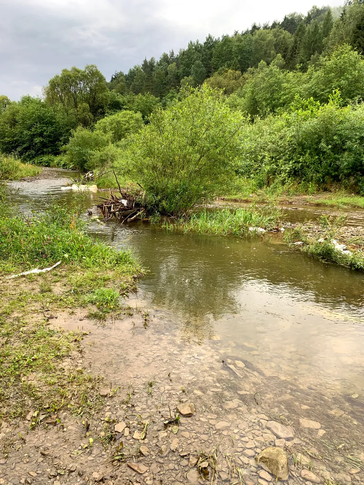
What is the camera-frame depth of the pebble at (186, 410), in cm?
332.4
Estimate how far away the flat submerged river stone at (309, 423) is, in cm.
323.6
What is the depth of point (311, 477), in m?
2.629
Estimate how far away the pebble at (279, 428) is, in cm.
311.9
